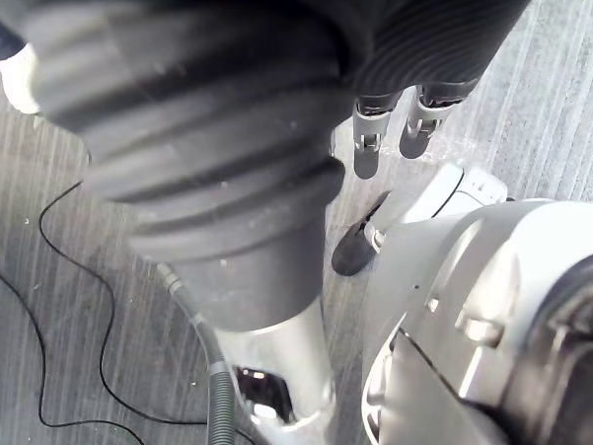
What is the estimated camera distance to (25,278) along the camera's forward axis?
717 mm

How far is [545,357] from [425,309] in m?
0.06

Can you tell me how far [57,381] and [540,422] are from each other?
96.3 cm

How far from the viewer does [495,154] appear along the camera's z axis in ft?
1.84

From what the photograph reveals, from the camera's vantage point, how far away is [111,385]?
2.229ft

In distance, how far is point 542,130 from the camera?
1.796ft

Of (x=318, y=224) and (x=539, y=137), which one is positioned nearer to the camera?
(x=318, y=224)

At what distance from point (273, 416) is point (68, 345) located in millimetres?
873

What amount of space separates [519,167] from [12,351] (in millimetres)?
1220

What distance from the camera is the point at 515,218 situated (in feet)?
0.36

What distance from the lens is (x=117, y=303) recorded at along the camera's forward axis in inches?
26.79

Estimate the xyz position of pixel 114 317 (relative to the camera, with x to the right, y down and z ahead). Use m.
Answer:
(-0.424, 0.222, 0.681)

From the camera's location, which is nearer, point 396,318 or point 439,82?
point 439,82

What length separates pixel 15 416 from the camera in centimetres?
72.2

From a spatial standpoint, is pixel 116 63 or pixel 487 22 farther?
pixel 487 22

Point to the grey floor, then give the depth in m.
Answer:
[573, 65], 0.532 m

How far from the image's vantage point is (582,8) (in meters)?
0.53

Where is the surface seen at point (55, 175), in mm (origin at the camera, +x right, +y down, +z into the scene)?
(-579, -114, 708)
